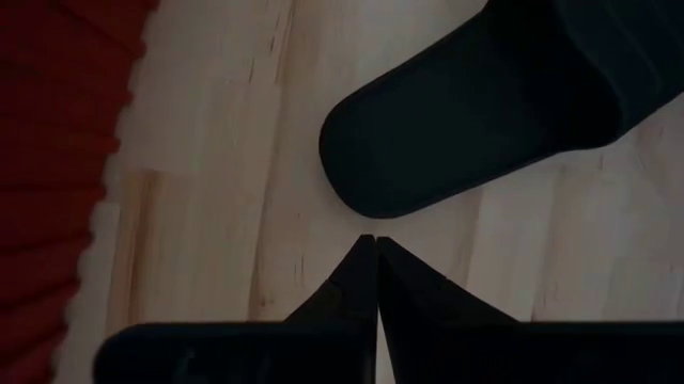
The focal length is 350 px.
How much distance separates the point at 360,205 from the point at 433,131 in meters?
0.059

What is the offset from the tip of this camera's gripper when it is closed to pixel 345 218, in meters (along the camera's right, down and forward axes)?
(-0.010, -0.005, 0.106)

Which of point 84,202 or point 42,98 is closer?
point 42,98

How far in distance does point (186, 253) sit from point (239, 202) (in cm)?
4.6

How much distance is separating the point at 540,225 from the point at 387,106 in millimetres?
123

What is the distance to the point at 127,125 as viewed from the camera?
0.699 ft

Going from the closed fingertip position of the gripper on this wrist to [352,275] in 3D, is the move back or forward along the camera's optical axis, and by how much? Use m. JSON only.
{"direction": "back", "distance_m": 0.033}

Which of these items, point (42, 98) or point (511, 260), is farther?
point (511, 260)

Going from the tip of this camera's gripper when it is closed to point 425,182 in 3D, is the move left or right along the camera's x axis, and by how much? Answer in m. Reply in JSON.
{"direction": "right", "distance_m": 0.036}

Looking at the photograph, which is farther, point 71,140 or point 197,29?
point 197,29

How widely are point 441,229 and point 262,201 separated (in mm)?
113

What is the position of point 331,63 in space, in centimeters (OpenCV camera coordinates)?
(-0.8, -8.2, 21.5)

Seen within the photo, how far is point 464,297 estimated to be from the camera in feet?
0.221

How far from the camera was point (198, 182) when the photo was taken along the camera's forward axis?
0.702 feet

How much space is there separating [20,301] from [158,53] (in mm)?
157

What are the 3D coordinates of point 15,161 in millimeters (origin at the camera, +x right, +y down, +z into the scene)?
(-149, -15, 155)

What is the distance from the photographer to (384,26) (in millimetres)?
215

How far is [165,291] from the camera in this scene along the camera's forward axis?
0.214m

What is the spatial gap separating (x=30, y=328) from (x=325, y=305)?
220 mm

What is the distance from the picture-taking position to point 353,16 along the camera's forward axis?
0.705 ft

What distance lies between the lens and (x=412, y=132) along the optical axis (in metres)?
0.196

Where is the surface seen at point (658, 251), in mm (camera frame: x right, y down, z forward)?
(200, 36, 218)

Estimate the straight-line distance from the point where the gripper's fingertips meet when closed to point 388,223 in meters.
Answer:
0.108

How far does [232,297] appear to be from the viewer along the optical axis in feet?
0.705

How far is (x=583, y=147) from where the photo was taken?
18.1cm
